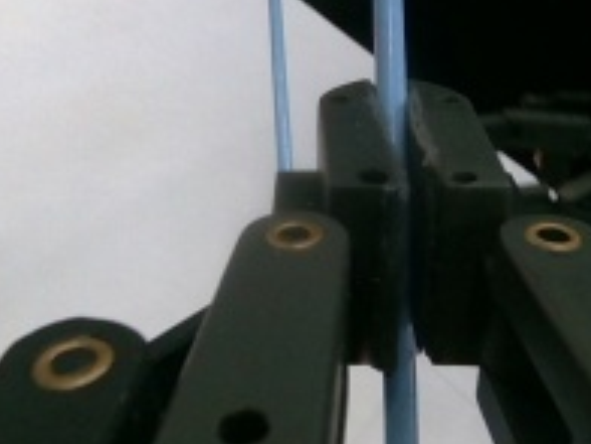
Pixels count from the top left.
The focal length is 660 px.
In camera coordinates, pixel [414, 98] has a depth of 4.4 in.
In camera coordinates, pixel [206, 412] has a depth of 2.1 in.
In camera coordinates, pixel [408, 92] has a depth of 4.7 in.
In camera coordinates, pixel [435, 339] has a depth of 3.6 in.
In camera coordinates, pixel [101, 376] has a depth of 2.5 in.
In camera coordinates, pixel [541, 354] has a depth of 2.6 in.
